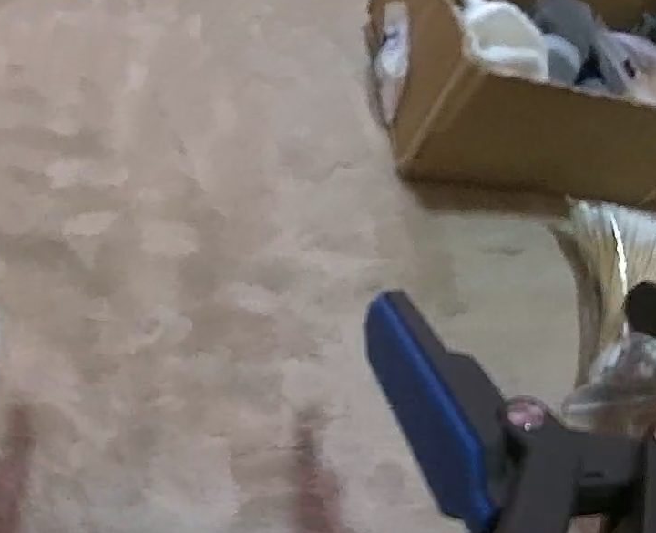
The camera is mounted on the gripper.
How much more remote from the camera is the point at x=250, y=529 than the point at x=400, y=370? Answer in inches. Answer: 2.0 inches
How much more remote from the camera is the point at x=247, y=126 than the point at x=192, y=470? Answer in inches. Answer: 2.5 inches
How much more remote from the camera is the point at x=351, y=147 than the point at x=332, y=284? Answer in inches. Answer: 1.3 inches
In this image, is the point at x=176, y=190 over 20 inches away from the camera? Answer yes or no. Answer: No
